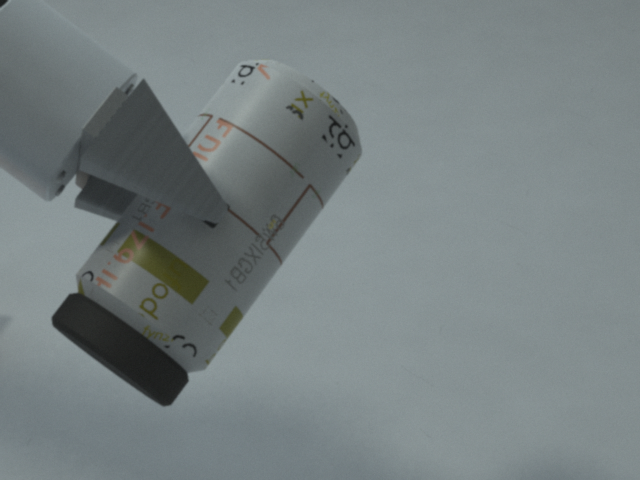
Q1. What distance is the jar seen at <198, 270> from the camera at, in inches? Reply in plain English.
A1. It's about 18.6 in away.

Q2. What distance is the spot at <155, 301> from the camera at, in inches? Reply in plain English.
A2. It's about 18.4 in away.

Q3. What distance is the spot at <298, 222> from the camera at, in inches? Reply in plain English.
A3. It's about 19.4 in away.

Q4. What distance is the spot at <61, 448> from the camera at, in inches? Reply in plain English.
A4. It's about 27.0 in away.

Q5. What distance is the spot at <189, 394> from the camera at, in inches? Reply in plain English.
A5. It's about 28.3 in away.

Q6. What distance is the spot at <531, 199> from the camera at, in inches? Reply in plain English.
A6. It's about 34.5 in away.

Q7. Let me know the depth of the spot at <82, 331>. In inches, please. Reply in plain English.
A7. Estimated at 18.4 in.

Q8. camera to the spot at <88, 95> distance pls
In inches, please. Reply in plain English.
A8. Its depth is about 18.2 in.

